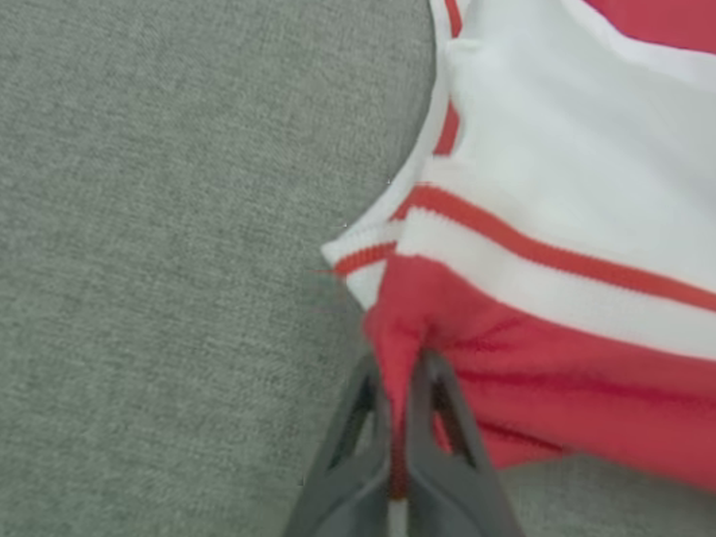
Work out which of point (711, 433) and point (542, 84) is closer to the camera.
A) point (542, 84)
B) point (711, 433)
B
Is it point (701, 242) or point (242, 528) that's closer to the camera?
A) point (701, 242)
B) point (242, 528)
B
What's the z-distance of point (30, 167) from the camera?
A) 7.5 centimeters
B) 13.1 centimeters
B
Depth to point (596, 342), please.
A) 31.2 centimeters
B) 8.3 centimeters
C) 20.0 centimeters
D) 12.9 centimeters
D
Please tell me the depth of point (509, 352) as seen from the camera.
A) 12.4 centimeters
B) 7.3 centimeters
A
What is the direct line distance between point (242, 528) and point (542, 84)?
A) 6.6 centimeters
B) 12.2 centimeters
B
